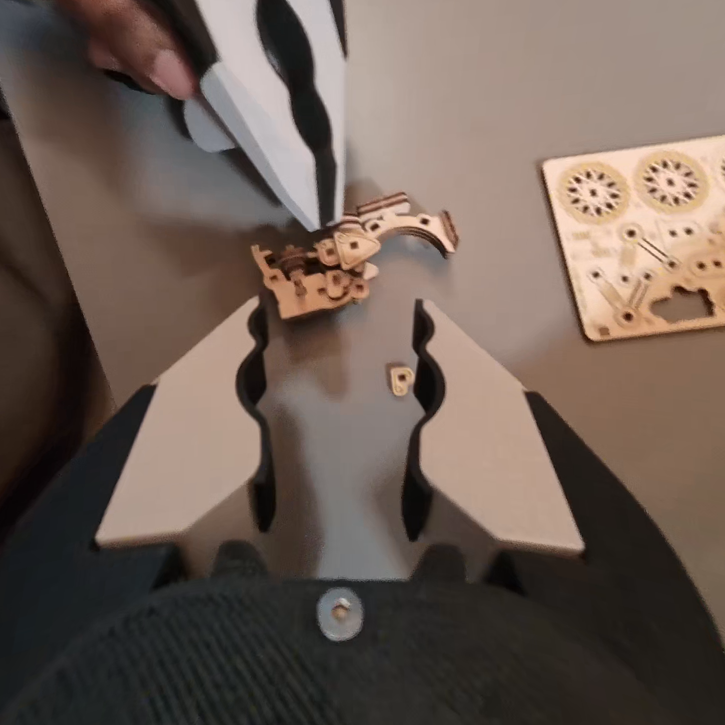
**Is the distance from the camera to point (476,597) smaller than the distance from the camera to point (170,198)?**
yep

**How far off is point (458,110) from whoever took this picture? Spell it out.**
two hundred four millimetres

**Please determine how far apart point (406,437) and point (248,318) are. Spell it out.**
ninety-six millimetres

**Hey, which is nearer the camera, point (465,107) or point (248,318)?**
point (248,318)

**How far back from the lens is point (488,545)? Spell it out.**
sixty-seven millimetres

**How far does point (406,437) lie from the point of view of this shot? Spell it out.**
one hundred eighty-one millimetres

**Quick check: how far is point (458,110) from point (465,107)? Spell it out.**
four millimetres

